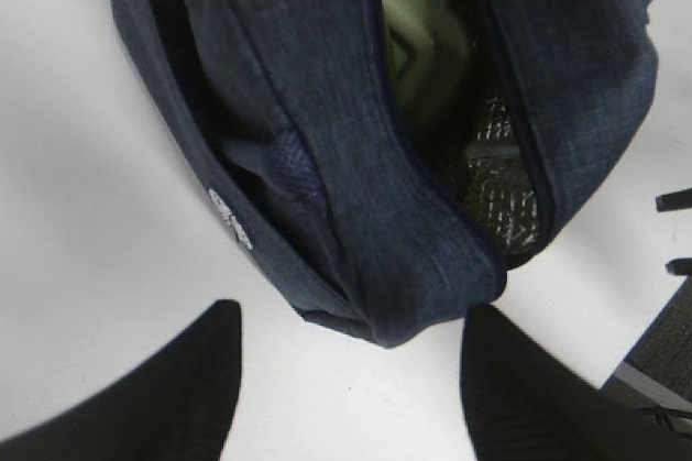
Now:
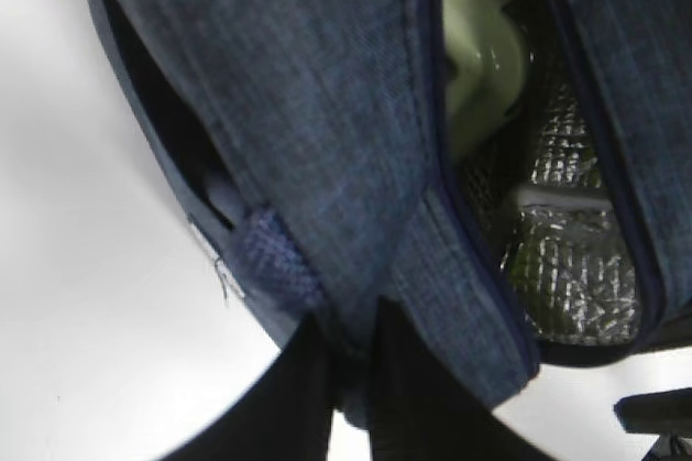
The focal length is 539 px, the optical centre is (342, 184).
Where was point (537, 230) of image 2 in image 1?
[480, 176]
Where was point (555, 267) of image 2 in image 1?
[491, 201]
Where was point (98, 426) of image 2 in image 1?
[128, 359]
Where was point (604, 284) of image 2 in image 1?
[525, 209]
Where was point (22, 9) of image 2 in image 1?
[60, 13]
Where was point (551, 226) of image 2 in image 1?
[490, 172]
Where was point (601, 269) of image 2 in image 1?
[524, 198]
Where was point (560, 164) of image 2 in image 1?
[498, 124]
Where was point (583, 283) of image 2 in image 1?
[511, 210]
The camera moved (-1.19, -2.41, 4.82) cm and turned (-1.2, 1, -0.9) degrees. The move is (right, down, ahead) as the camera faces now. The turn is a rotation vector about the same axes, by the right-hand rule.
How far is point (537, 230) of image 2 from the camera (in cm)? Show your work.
Match in image 1: (480, 176)
Lens distortion: small
Corrected for the turn = (480, 176) rotated by (1.2, -1, 0.9) degrees = (470, 167)
Disparity in x = 470 - 537 = -67 px
Pixels from centre = 470 - 342 = 128 px
Depth = (focal length * move right - pixels from centre * move ahead) / disparity = (539 * (-1.19) - 128 * 4.82) / (-67) = (-641.41 - 616.96) / (-67) = -1258.37 / (-67) = 18.8 cm
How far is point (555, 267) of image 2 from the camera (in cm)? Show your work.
Match in image 1: (491, 201)
Lens distortion: small
Corrected for the turn = (491, 201) rotated by (1.2, -1, 0.9) degrees = (481, 192)
Disparity in y = 192 - 267 = -75 px
Pixels from centre = 192 - 184 = 8 px
Depth = (focal length * move down - pixels from centre * move ahead) / disparity = (539 * (-2.41) - 8 * 4.82) / (-75) = (-1298.99 - 38.56) / (-75) = -1337.55 / (-75) = 17.8 cm
